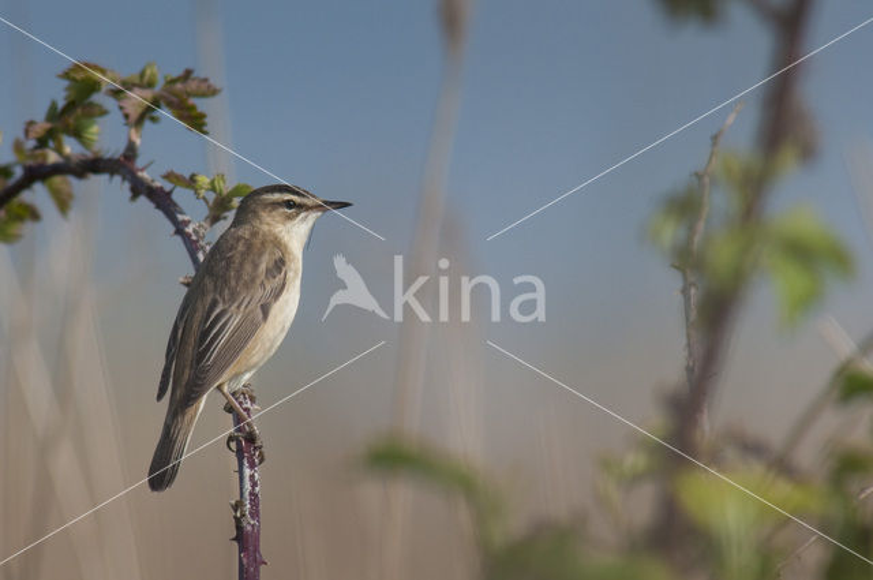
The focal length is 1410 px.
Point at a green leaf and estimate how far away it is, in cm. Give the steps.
Location: (802, 261)
Opposite edges: (794, 324), (804, 208)
Size in pixels = sqrt((804 - 794)^2 + (324 - 208)^2) = 116 px
Actual size: about 4.5 cm
Distance from the camera = focal length * actual size / size in pixels = 1410 * 4.5 / 116 = 54.7 cm
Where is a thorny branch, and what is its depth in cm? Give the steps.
Location: (690, 255)
Opposite edges: (688, 384), (740, 103)
Size in pixels = sqrt((740 - 688)^2 + (384 - 103)^2) = 286 px
Actual size: about 10.4 cm
Distance from the camera = focal length * actual size / size in pixels = 1410 * 10.4 / 286 = 51.3 cm
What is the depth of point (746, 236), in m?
0.519
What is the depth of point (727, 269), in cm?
50.7
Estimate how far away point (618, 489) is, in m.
0.520
